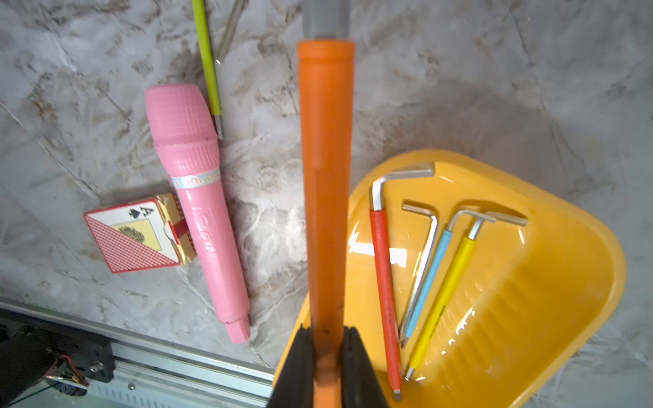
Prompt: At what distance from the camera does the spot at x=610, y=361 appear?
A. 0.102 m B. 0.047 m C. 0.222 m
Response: C.

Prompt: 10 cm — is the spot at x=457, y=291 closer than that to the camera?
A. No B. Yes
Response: A.

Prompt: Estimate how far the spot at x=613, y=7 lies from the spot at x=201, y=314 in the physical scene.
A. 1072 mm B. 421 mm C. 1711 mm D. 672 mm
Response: B.

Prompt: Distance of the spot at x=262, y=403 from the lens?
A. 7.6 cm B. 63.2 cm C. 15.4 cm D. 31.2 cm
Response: D.

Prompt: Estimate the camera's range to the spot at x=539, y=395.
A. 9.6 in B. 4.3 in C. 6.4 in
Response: A.

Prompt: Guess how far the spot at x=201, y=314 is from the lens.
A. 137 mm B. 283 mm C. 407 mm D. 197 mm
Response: B.

